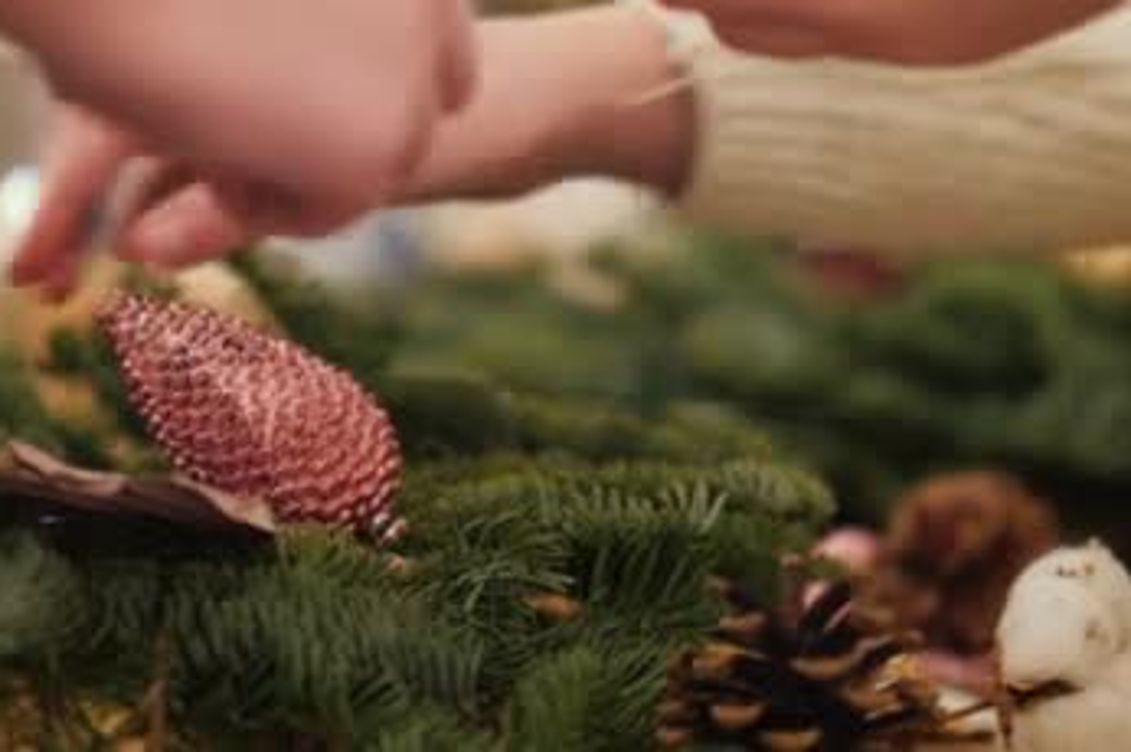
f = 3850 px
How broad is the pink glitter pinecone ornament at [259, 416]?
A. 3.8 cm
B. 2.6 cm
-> A
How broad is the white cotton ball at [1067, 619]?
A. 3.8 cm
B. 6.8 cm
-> A
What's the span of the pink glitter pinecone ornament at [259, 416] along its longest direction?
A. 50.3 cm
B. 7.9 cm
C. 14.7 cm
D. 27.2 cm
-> B
